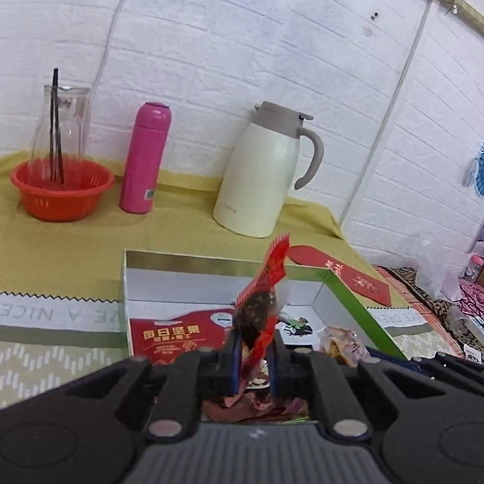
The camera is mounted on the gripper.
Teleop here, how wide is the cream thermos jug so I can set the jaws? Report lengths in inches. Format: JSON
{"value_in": 5.9}
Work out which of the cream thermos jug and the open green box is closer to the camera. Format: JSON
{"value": "open green box"}
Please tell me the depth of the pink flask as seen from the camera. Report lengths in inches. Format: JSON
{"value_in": 19.7}
